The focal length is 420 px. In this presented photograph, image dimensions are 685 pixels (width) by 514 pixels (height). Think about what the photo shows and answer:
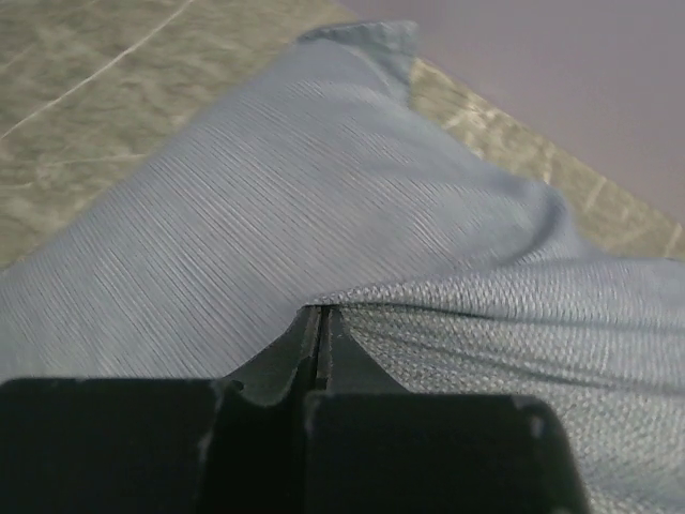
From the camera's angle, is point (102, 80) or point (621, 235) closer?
point (102, 80)

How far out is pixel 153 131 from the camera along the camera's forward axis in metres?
0.35

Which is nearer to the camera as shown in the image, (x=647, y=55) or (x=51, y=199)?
(x=51, y=199)

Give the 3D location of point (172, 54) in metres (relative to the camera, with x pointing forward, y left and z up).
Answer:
(0.364, 0.147, 0.180)

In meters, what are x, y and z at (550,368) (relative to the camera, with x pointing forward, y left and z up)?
(0.186, -0.094, -0.049)

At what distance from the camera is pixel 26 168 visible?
32.2 cm

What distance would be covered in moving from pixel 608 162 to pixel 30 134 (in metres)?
0.60

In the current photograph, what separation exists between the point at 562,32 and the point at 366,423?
17.48 inches

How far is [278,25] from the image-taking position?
15.67 inches

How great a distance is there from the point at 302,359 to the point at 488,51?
428 mm

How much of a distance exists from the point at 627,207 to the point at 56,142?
2.082ft

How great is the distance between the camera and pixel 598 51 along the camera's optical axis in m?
0.37

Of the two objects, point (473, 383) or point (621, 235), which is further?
point (621, 235)

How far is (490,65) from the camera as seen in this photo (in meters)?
0.43

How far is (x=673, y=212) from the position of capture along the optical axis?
0.55 m

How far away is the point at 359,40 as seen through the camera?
0.31 m

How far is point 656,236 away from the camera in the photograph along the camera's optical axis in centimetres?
55.3
